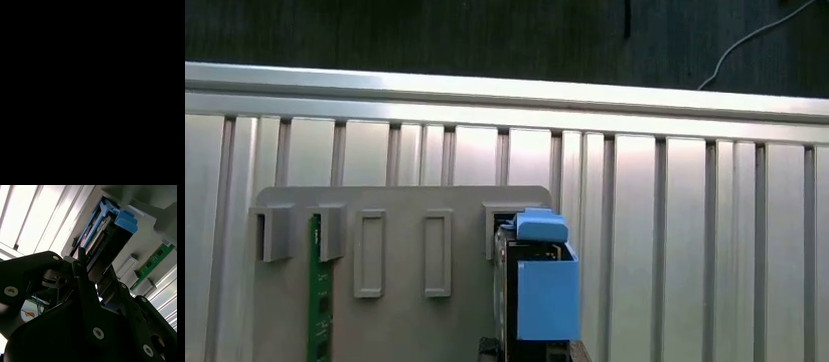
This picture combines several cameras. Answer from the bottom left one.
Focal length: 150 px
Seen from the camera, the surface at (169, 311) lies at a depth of 0.370 meters.
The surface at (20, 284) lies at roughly 0.075 meters from the camera.
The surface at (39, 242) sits 0.284 meters from the camera.
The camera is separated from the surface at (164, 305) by 0.359 meters.
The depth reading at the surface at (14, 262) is 0.088 meters.
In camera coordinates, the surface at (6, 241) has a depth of 0.285 meters.
